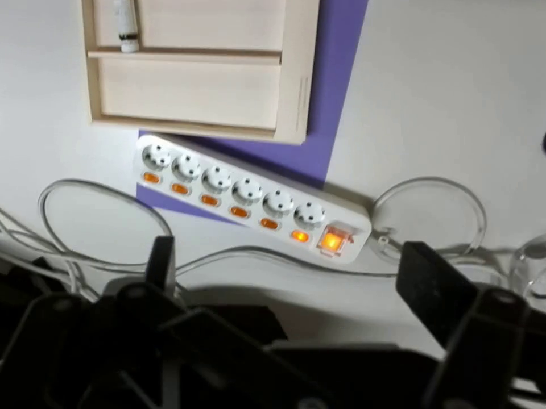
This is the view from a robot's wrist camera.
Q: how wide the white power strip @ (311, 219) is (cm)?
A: Looks like 8 centimetres.
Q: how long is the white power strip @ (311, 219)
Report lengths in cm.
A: I make the white power strip @ (311, 219) about 31 centimetres.
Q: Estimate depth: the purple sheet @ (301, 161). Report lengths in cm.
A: 54 centimetres.
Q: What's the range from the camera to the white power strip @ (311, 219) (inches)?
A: 21 inches from the camera.
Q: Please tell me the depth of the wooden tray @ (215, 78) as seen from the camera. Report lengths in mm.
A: 516 millimetres.
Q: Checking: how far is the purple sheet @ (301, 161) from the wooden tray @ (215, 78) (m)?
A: Best guess: 0.15 metres.
